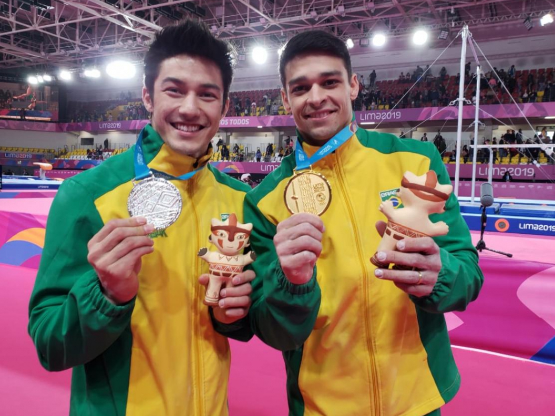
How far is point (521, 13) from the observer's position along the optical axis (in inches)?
528

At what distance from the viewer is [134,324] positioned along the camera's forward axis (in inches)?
41.2

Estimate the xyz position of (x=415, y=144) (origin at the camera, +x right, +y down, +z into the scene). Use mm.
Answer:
(445, -204, 1283)

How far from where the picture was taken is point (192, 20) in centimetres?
121

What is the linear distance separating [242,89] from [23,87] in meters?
13.1

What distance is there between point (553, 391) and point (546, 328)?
0.48 m

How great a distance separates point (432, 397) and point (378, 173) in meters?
0.68

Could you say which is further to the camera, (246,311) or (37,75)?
(37,75)

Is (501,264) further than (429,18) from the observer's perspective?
No

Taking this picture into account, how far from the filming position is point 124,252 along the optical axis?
33.2 inches

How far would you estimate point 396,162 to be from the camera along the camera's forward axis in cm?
125

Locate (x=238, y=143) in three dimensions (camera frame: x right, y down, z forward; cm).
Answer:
(-207, -339, 2092)

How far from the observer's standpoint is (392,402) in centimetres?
112

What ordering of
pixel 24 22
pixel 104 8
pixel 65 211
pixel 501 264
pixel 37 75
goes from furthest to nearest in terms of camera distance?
pixel 37 75 → pixel 24 22 → pixel 104 8 → pixel 501 264 → pixel 65 211

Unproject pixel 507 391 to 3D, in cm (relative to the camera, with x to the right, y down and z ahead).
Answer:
(137, 109, 235)

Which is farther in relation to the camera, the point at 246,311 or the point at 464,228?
the point at 464,228

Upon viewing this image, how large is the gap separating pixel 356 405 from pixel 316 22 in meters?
16.2

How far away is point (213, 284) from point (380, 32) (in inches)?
645

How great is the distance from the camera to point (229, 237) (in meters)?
0.99

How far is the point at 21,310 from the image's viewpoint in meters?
3.43

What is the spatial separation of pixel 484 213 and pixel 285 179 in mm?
3305

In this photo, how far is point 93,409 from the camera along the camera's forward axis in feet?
3.33

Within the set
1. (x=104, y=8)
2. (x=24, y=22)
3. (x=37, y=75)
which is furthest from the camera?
(x=37, y=75)
